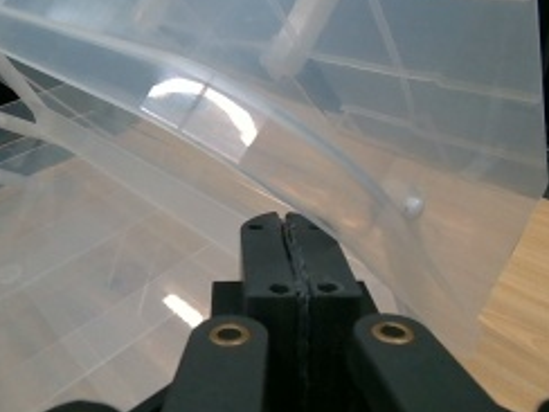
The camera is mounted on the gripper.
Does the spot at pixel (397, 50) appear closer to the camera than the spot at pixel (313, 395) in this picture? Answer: No.
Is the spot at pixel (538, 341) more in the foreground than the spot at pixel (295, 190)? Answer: No.
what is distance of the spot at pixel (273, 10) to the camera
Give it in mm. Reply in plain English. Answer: The camera is 97 mm from the spot at pixel (273, 10).
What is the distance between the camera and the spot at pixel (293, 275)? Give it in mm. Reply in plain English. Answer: Maybe 87 mm.
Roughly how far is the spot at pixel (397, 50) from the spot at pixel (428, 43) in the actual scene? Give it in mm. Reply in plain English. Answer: I get 12 mm.
